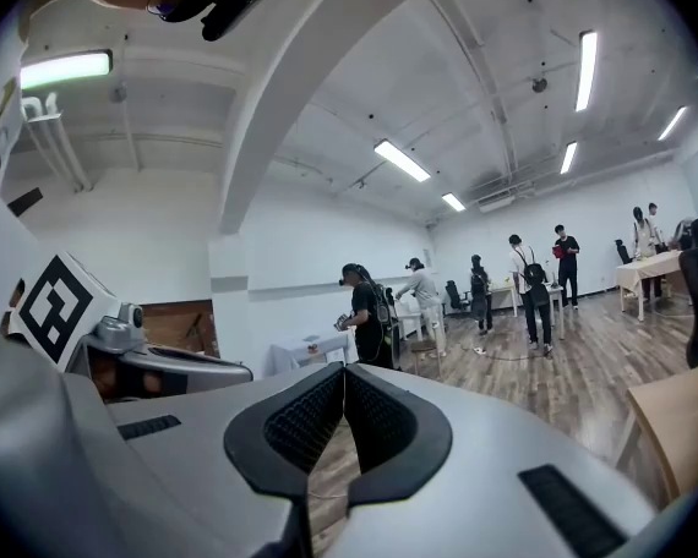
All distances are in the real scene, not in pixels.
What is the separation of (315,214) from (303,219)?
252mm

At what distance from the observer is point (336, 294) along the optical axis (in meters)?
2.915

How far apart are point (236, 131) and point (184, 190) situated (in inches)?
53.45

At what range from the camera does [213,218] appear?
5.958 feet

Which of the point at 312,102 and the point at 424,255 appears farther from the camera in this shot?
the point at 424,255

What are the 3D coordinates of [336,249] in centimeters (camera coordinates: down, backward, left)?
(-48.5, -295.0, 20.8)

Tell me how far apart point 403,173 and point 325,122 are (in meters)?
1.832

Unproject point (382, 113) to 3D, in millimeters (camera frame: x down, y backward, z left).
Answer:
(-2086, -1825, -437)

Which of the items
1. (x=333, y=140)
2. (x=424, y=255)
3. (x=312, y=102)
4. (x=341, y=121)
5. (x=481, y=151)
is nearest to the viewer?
(x=312, y=102)

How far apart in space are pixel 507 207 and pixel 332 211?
441.2cm

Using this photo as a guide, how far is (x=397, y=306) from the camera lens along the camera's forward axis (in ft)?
9.948

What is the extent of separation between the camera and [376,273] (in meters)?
3.498

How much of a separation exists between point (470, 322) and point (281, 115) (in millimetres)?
5135

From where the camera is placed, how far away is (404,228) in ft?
14.536

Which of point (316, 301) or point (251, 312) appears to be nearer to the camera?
point (251, 312)

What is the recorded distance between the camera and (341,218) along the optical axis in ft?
10.185

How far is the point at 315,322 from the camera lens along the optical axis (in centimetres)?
260.6

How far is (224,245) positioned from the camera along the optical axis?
170.2 cm

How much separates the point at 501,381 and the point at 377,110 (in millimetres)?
3450

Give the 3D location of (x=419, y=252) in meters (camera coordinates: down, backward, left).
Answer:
(-0.694, -4.731, -1.880)

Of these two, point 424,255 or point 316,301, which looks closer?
point 316,301

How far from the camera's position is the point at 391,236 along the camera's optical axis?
3975 mm

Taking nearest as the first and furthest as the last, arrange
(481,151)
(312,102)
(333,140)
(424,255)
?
(312,102)
(333,140)
(481,151)
(424,255)
